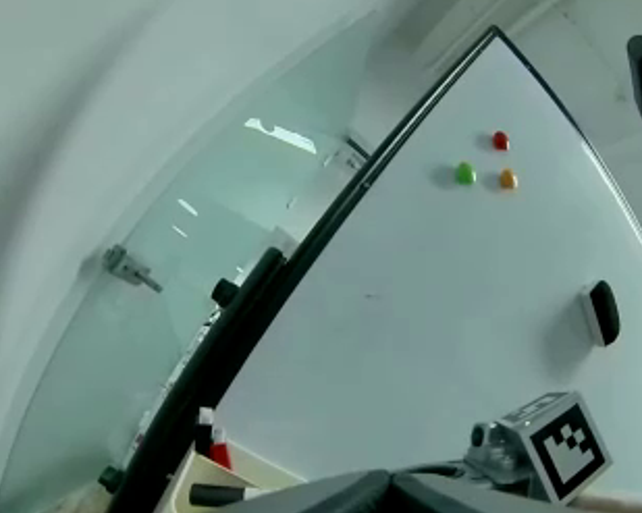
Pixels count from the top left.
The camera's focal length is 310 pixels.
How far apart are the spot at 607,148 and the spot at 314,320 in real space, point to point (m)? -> 2.883 meters
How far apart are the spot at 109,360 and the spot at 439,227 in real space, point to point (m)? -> 1.158 meters
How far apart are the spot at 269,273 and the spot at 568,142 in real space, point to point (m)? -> 0.560 meters
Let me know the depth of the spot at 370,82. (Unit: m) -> 2.177 meters
